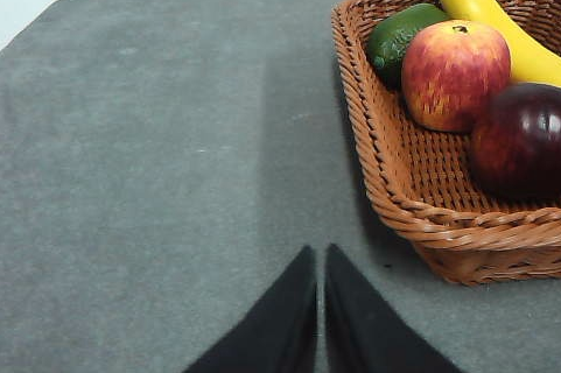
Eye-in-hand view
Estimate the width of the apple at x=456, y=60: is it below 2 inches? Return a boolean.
False
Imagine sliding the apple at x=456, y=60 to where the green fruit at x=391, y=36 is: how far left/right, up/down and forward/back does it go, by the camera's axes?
Left by 1.2 inches / up by 1.1 inches / forward by 2.7 inches.
